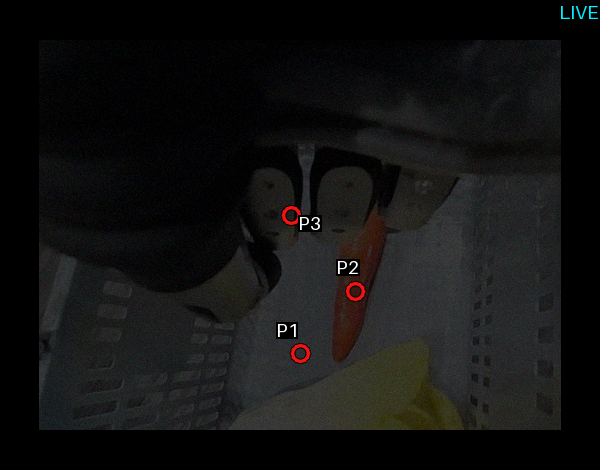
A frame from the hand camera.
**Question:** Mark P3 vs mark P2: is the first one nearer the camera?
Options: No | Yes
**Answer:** Yes

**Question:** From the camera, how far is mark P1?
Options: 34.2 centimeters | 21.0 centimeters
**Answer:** 34.2 centimeters

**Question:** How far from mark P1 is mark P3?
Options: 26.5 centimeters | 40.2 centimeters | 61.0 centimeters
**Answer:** 26.5 centimeters

